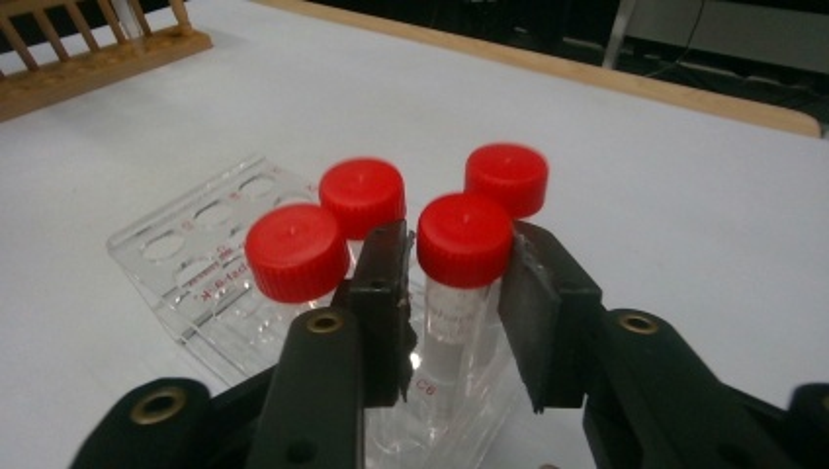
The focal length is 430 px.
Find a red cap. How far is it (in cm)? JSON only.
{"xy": [466, 239], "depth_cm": 8.1}
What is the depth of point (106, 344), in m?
0.218
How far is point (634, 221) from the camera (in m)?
0.278
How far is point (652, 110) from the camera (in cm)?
38.3
